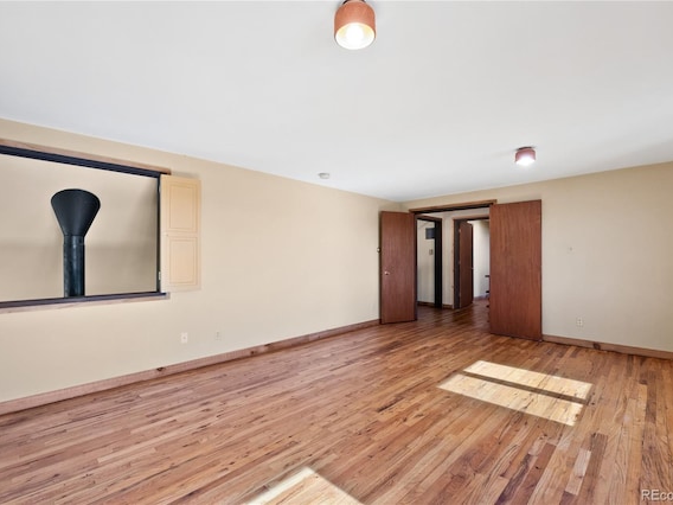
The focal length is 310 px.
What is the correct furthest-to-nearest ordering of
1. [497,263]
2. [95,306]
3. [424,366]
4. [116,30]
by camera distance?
[497,263]
[424,366]
[95,306]
[116,30]

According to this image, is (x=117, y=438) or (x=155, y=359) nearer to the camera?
(x=117, y=438)

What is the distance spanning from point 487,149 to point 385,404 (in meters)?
2.84

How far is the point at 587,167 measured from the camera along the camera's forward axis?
4133 millimetres

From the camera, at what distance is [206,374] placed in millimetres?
3510

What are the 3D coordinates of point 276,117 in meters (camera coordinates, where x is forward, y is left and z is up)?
(2.64, 0.51, 1.14)

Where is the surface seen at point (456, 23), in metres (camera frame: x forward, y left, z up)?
(1.56, -0.61, 1.15)

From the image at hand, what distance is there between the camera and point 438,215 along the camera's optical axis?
7.89m

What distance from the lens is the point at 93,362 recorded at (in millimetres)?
3052

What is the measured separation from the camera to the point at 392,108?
247cm

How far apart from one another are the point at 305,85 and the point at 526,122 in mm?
1972

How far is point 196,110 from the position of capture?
8.33ft

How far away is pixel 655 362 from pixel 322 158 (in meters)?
4.74

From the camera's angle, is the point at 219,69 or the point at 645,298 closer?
the point at 219,69

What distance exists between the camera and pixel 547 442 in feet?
7.10

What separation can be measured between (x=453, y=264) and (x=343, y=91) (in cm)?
623

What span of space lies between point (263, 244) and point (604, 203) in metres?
4.79

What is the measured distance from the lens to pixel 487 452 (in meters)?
2.07

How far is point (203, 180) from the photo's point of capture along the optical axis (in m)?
3.77

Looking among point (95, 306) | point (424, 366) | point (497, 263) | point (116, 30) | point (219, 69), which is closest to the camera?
point (116, 30)

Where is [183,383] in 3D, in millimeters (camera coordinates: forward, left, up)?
(3257, 1597, -1364)

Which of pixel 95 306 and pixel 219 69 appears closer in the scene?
pixel 219 69

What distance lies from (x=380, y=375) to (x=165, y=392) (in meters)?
2.18
